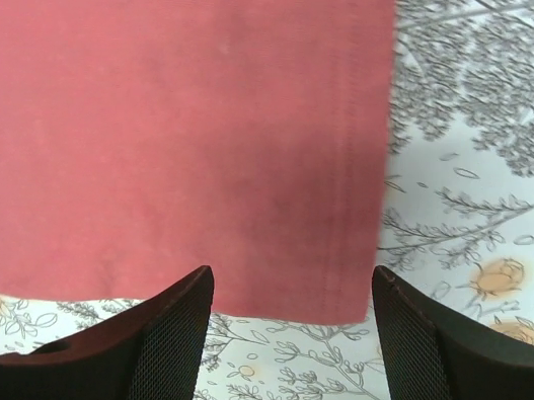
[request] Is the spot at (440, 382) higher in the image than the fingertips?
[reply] nope
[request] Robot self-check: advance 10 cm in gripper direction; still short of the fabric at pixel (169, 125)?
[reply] nope
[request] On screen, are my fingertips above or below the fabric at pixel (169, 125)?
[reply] below
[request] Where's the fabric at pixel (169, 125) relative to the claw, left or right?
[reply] left
